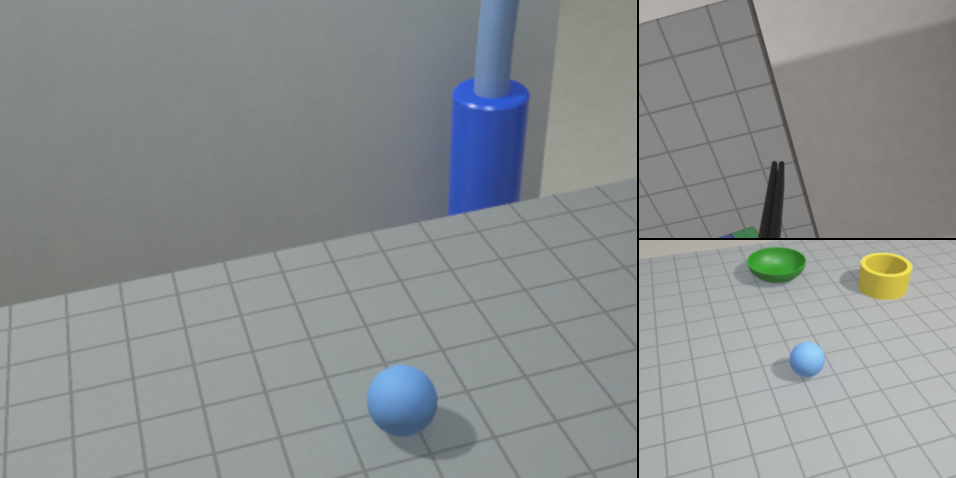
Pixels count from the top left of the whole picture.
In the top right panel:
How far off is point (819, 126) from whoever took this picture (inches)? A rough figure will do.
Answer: I'd estimate 43 inches.
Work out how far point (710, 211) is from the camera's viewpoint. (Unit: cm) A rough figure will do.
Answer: Roughly 30 centimetres.
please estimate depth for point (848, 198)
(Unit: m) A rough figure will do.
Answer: It's 1.23 metres away.
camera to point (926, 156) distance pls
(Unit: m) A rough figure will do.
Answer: I'd estimate 1.16 metres.
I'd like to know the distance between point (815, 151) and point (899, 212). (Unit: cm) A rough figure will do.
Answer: They're about 60 centimetres apart.
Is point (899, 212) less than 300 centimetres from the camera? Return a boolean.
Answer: True
